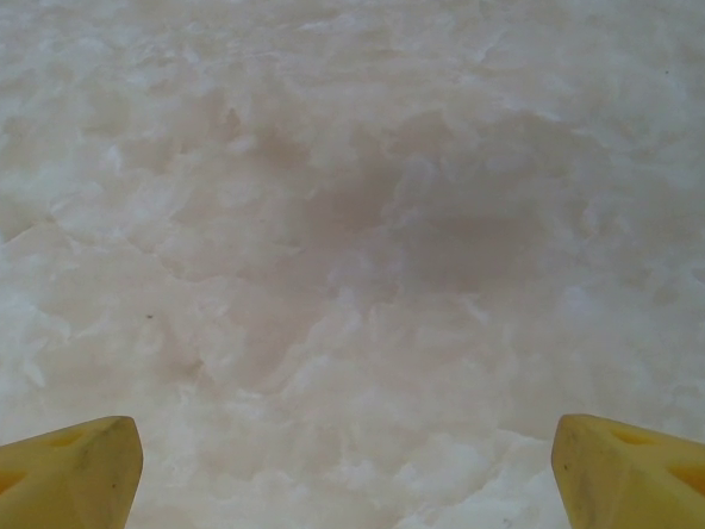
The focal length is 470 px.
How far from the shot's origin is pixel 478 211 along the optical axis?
0.829 feet

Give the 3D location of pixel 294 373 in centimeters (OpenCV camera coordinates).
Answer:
(-2.9, 5.4, 23.4)

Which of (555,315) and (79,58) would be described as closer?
(555,315)

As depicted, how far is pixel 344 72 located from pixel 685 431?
25.9 cm

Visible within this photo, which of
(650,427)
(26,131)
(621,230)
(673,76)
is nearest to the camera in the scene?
(650,427)

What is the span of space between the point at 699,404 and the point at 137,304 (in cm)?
28.1

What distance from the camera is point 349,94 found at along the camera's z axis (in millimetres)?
281

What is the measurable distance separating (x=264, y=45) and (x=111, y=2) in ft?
0.40

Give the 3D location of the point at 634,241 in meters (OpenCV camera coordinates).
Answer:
(0.145, -0.012, 0.242)

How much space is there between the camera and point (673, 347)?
22.4 centimetres

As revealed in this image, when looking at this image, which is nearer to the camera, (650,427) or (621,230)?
(650,427)

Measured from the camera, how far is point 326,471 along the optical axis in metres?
0.22

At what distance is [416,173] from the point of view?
26.2 cm

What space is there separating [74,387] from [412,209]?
0.20 metres

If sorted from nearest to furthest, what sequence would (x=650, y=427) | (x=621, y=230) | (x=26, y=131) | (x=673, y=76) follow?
(x=650, y=427), (x=621, y=230), (x=673, y=76), (x=26, y=131)

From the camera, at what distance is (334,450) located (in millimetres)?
221

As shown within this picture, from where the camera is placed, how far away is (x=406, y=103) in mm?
276

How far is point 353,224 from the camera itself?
255 millimetres

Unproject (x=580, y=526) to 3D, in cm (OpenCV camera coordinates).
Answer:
(4.2, 4.8, 8.6)

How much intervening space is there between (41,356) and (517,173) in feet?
0.91

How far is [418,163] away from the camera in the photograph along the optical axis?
26.3 centimetres

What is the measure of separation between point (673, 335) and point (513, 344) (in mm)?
76

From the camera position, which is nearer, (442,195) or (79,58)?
(442,195)
